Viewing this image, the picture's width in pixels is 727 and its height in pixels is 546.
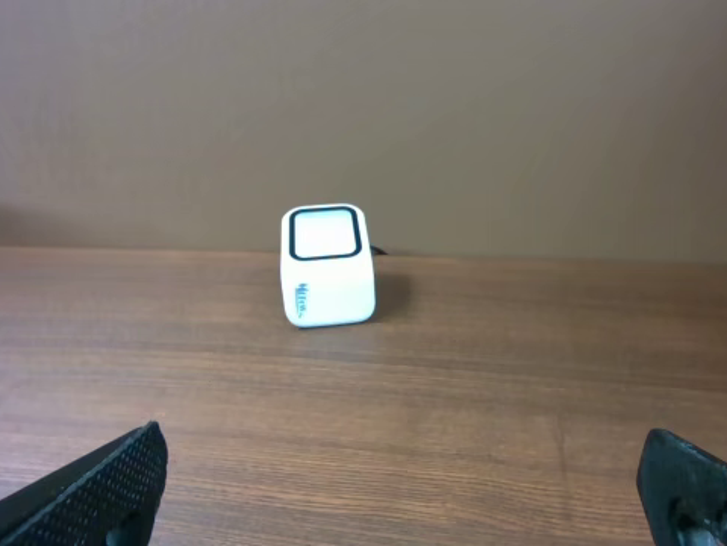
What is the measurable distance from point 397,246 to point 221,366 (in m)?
0.284

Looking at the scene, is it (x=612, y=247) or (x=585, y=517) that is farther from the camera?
(x=612, y=247)

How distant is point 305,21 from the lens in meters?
0.541

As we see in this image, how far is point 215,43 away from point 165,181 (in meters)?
0.193

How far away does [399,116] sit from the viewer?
22.32 inches

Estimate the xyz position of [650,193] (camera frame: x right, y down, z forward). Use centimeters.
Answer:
(33.7, -9.3, 54.9)

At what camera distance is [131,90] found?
24.32 inches

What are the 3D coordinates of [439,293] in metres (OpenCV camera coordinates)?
(0.086, 0.023, 0.544)

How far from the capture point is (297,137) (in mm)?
603

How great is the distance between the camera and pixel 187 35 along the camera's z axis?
574 millimetres

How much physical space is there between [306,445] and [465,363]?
0.510 feet

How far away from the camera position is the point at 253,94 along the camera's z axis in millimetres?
590

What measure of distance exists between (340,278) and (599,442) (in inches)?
10.40

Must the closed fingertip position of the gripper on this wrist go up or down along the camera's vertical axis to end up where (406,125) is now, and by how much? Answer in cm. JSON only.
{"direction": "up", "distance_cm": 20.7}

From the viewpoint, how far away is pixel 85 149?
2.186ft

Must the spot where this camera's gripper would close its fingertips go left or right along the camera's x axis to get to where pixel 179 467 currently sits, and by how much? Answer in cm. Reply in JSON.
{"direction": "left", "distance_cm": 13.2}

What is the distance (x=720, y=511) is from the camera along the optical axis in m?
0.068

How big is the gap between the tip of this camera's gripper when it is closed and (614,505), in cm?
26.4

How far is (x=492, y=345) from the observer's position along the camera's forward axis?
44.8 cm

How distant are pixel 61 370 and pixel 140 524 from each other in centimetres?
43.9

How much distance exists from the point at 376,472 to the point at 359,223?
277 millimetres

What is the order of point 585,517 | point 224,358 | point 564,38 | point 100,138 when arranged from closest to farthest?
point 585,517 < point 224,358 < point 564,38 < point 100,138

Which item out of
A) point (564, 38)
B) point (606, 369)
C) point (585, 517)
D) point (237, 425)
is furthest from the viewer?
point (564, 38)

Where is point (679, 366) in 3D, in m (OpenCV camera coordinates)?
(0.271, 0.080, 0.399)

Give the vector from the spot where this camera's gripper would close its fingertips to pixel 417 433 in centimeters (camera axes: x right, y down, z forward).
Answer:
(3.2, 8.2, 26.2)

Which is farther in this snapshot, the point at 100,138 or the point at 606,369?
the point at 100,138

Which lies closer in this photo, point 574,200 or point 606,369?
point 606,369
